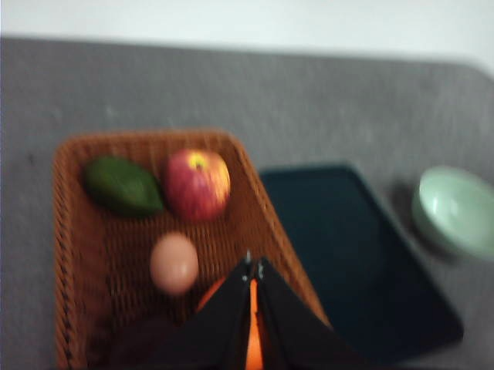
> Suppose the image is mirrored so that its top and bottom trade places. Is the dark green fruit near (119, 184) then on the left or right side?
left
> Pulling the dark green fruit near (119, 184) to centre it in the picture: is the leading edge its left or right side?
right
